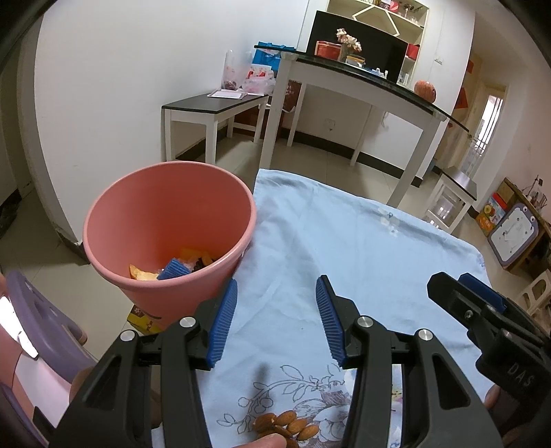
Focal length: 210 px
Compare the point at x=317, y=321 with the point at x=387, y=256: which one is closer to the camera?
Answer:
the point at x=317, y=321
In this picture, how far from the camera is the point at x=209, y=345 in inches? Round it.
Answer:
3 inches
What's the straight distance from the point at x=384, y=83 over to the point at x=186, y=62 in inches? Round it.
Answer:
38 inches
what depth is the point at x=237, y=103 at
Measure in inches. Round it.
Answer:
39 inches
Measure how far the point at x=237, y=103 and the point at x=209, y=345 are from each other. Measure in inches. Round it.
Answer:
46 inches
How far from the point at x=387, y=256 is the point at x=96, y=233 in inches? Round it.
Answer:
16 inches
